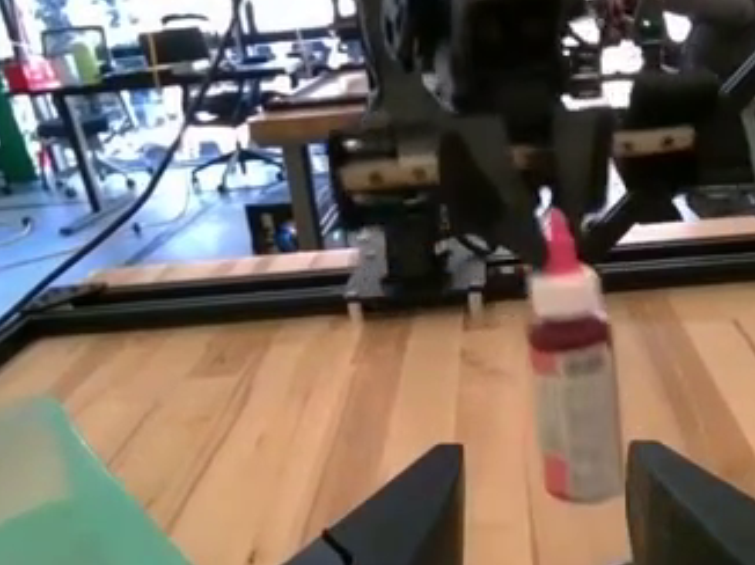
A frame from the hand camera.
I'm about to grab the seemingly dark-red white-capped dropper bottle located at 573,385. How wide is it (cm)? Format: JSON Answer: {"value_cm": 3.2}
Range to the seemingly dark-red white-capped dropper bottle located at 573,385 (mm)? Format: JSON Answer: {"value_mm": 297}
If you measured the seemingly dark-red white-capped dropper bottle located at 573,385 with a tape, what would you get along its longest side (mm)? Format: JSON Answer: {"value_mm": 119}
